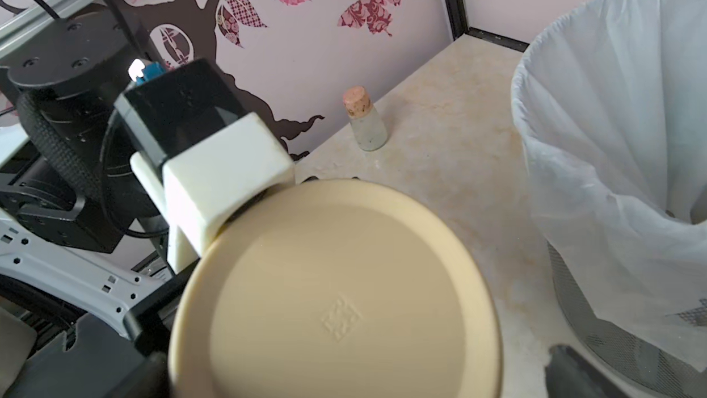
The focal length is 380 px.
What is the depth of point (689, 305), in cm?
20.3
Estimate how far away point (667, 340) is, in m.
0.23
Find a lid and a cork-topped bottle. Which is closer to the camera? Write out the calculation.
Lid: at (338, 358), depth ≈ 8.8 cm
Cork-topped bottle: at (369, 129), depth ≈ 72.7 cm
Depths: 8.8 < 72.7
Closer to the camera: lid
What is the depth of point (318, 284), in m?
0.10
